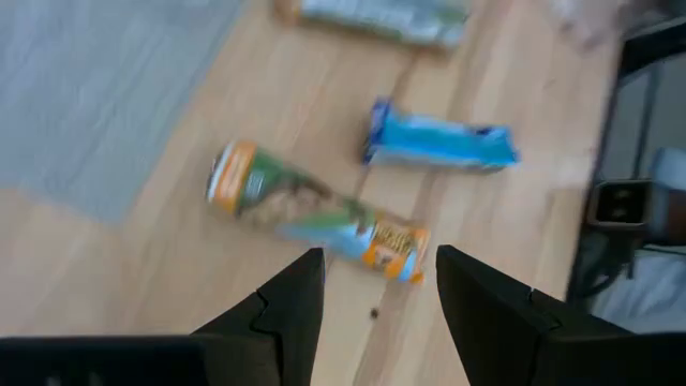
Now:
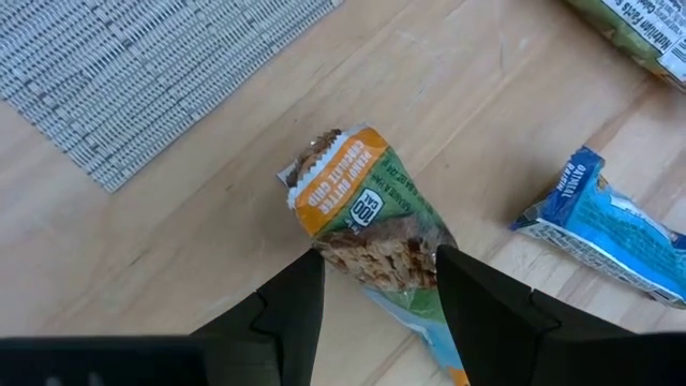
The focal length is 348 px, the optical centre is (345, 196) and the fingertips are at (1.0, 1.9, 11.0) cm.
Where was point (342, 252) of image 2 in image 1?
[252, 212]
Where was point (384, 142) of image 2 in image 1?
[254, 146]
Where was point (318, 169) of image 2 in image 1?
[219, 174]
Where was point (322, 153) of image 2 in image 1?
[218, 165]
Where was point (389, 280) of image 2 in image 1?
[287, 215]
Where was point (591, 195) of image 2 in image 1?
[397, 124]
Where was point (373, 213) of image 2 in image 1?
[260, 184]
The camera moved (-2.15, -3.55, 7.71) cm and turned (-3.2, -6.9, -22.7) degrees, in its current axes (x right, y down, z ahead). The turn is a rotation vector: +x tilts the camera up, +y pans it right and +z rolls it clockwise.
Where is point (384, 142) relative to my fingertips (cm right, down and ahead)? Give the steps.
In image 1: (254, 146)
Lens distortion: small
Without the rotation = (254, 146) rotated by (3.2, 6.9, 22.7) degrees = (325, 105)
Disparity in x = 325 - 384 = -59 px
Pixels from centre = 325 - 345 = -20 px
Depth = (focal length * move right - pixels from centre * move ahead) / disparity = (348 * (-2.15) - (-20) * 7.71) / (-59) = (-748.2 - (-154.2)) / (-59) = -594 / (-59) = 10.1 cm
Right of the camera = (x - centre x) * depth / focal length = (384 - 345) * 10.1 / 348 = 1.1 cm
Down from the camera = (y - centre y) * depth / focal length = (142 - 196) * 10.1 / 348 = -1.6 cm
Offset = (right, down, depth) - fingertips = (1.1, -1.6, 10.1) - (1.0, 1.9, 11.0) = (0.1, -3.5, -0.9) cm
Would closing now pinch that exact spot? no
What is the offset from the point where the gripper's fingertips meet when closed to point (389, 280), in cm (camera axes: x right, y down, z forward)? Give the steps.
In image 1: (287, 215)
Lens distortion: small
Without the rotation = (287, 215) rotated by (3.2, 6.9, 22.7) degrees = (329, 181)
Disparity in y = 181 - 280 = -99 px
Pixels from centre = 181 - 196 = -15 px
Depth = (focal length * move down - pixels from centre * move ahead) / disparity = (348 * (-3.55) - (-15) * 7.71) / (-99) = (-1235.4 - (-115.65)) / (-99) = -1119.75 / (-99) = 11.3 cm
Right of the camera = (x - centre x) * depth / focal length = (389 - 345) * 11.3 / 348 = 1.4 cm
Down from the camera = (y - centre y) * depth / focal length = (280 - 196) * 11.3 / 348 = 2.7 cm
Offset = (right, down, depth) - fingertips = (1.4, 2.7, 11.3) - (1.0, 1.9, 11.0) = (0.4, 0.8, 0.3) cm
Would closing now pinch that exact spot? yes
